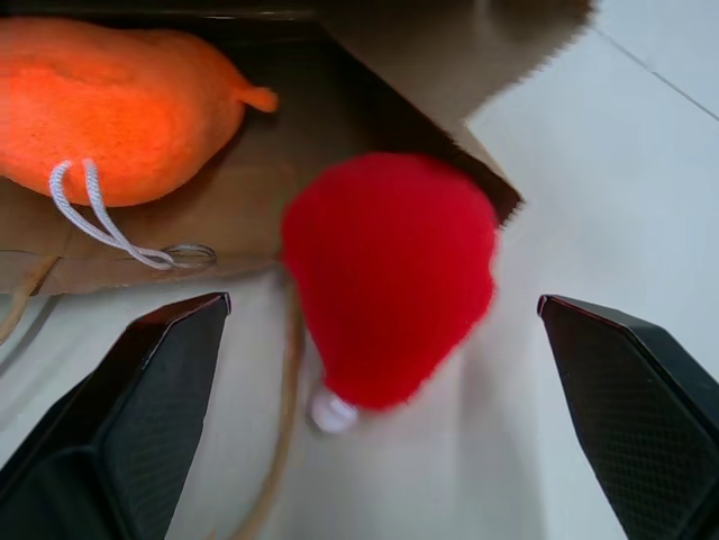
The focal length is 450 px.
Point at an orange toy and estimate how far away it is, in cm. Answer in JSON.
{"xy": [118, 107], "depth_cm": 11.8}
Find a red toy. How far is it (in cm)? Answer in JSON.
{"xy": [388, 276], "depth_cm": 10.4}
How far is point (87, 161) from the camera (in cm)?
11.8
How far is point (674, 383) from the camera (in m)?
0.06
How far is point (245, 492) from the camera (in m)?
0.11
